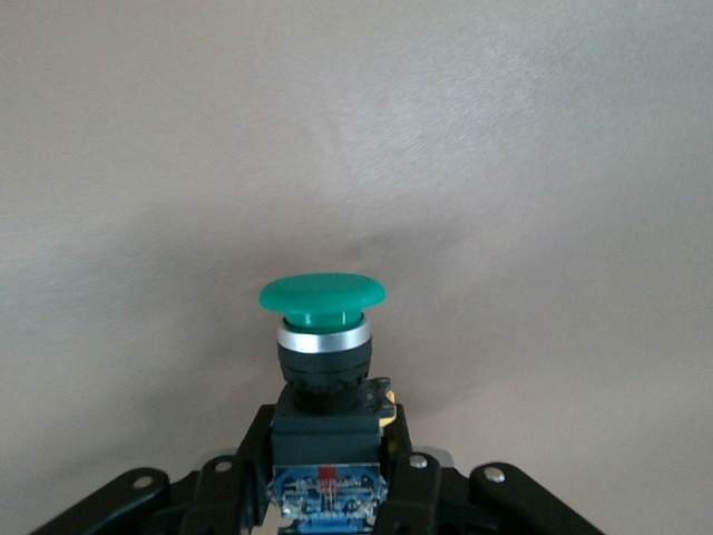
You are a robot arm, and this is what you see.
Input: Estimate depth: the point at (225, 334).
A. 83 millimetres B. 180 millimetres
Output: B
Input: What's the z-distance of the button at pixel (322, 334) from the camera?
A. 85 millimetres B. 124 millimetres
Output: B
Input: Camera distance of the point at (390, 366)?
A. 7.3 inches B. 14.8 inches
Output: A
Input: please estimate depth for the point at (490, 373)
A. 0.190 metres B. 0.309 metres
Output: A
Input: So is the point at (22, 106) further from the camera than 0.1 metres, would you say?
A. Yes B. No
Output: A
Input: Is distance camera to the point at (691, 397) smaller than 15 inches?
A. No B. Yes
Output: B
